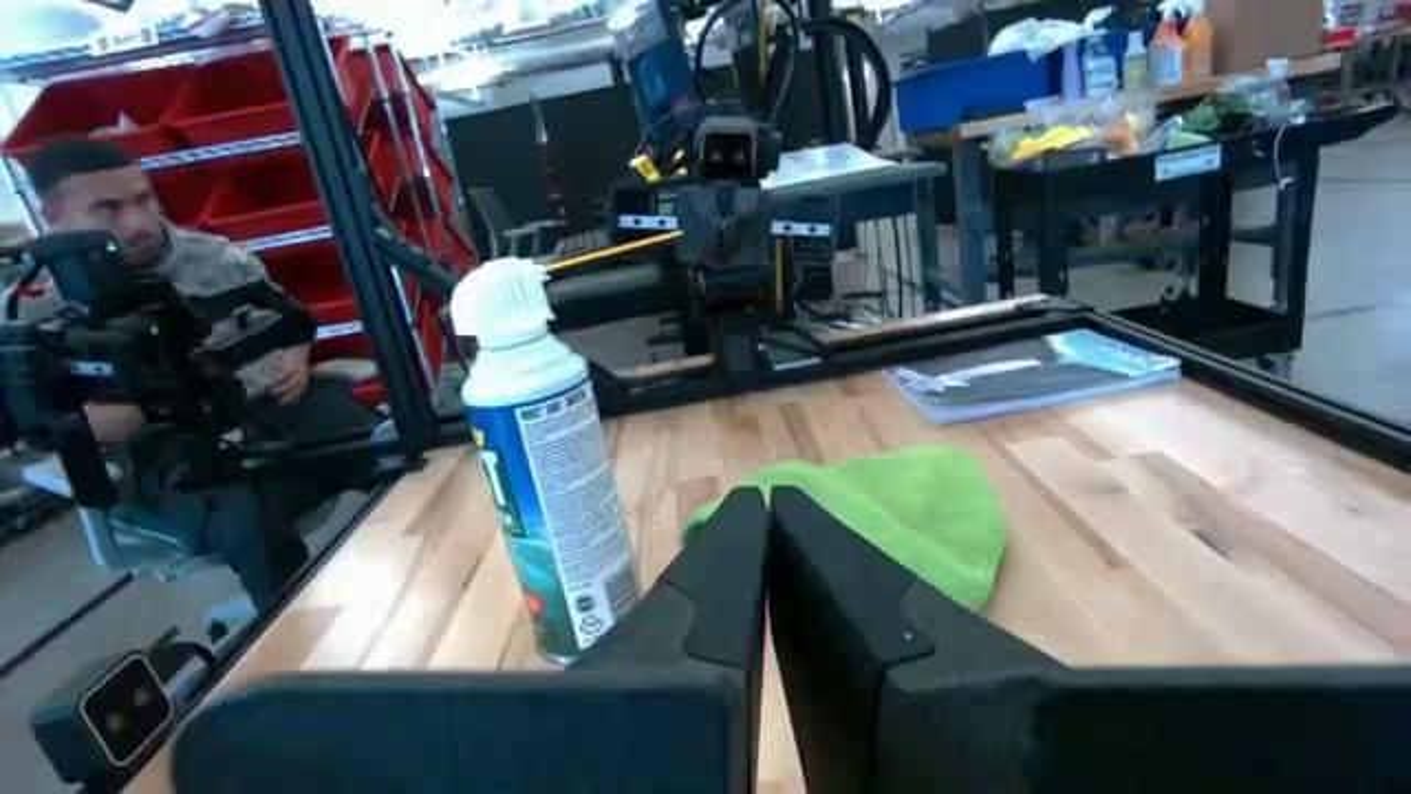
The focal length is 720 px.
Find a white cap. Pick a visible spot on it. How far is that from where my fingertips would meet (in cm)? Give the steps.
Where the fingertips would meet: pixel (772, 523), depth ≈ 10.9 cm
White cap: pixel (501, 312), depth ≈ 35.3 cm
Forward = object depth - fingertip depth = 35.3 - 10.9 = 24.4 cm
Right of the fingertips ≈ -11.0 cm
Down from the fingertips ≈ -6.2 cm
Distance = √(forward² + right² + down²) = √(24.4² + (-11.0)² + (-6.2)²) = 27.5 cm
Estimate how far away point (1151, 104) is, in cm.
223.9
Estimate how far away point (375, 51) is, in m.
2.712
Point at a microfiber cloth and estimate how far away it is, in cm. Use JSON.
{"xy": [913, 497], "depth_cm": 42.0}
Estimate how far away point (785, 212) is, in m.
0.594
